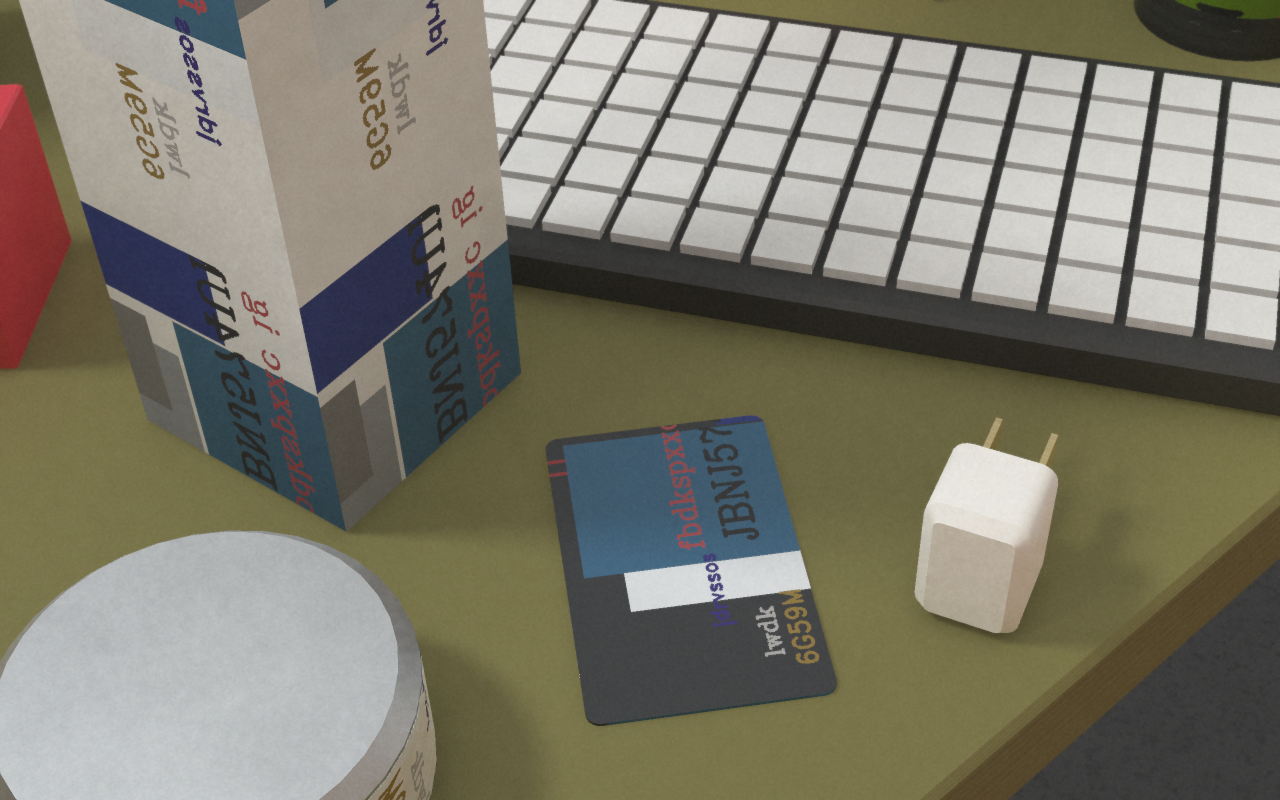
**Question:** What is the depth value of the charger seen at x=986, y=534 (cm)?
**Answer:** 36.6

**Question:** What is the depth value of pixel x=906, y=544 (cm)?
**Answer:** 40.7

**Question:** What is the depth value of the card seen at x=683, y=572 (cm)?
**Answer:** 40.2

